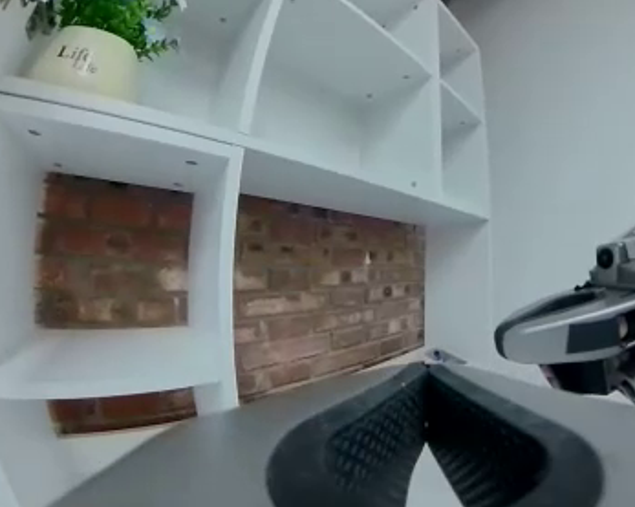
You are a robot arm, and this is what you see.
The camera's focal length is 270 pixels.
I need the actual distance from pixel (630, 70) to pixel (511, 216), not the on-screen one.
77.6 cm

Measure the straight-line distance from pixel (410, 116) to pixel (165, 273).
63.1 cm

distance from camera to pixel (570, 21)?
59.7 cm

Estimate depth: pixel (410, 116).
59.6 cm

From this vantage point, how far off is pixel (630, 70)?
43.4 cm

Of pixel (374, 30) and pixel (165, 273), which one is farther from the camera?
pixel (165, 273)

